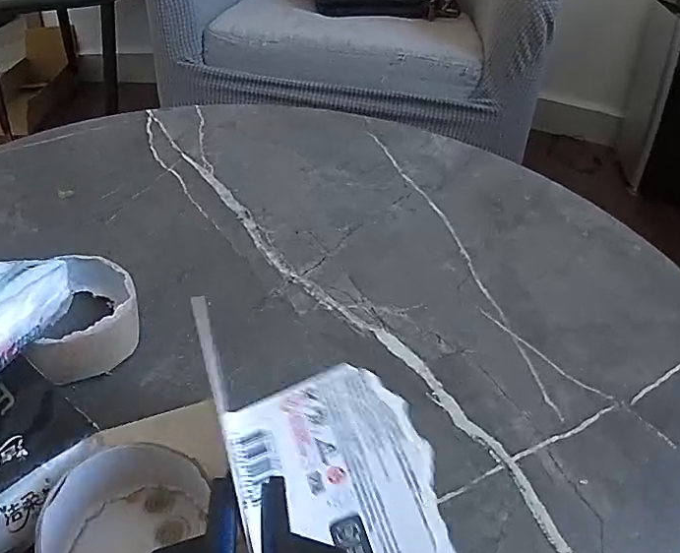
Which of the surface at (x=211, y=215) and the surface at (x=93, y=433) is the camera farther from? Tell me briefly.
the surface at (x=211, y=215)
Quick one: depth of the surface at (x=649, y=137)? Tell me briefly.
130.1cm or so.
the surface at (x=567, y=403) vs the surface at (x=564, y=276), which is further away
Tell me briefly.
I think the surface at (x=564, y=276).
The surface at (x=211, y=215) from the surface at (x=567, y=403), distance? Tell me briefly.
16.7cm
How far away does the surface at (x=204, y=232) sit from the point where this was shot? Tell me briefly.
It's about 25.2cm away.
